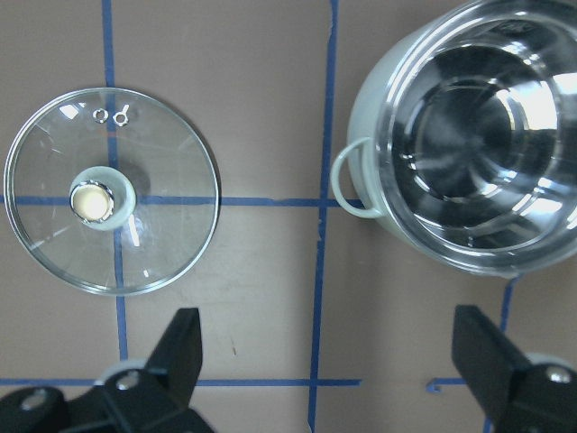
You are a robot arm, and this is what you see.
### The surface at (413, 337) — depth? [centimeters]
53.2 cm, roughly.

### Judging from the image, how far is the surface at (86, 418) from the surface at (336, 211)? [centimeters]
~41.4 cm

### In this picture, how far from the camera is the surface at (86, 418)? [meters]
The surface at (86, 418) sits about 0.095 m away.

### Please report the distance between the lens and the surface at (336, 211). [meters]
Looks like 0.495 m.

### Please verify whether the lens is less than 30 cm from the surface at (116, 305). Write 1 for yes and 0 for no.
0

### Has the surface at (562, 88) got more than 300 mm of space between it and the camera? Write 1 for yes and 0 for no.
1

